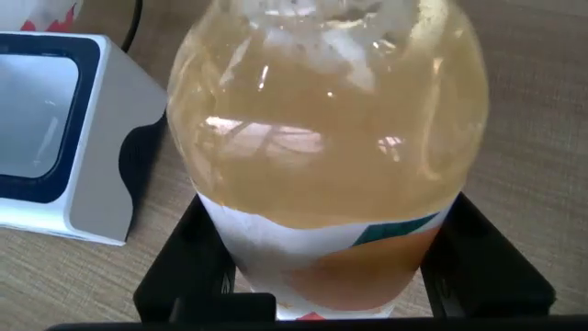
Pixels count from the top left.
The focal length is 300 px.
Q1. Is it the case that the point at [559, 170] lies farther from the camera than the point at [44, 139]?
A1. Yes.

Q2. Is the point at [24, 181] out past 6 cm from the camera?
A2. Yes.

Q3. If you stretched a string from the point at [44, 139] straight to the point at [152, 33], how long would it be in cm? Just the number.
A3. 13

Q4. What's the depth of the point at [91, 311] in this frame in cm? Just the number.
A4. 17

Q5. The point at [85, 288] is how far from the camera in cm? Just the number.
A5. 18

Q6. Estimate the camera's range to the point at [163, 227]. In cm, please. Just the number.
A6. 19

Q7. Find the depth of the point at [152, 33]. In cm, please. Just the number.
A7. 25

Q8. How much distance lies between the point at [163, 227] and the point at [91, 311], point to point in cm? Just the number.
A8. 6

